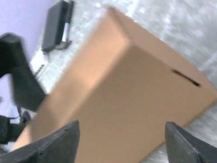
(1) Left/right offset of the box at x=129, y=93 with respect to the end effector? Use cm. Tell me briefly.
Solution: Around 0.5 cm to the right.
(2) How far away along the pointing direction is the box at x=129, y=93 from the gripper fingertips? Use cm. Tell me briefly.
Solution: Something like 4.9 cm.
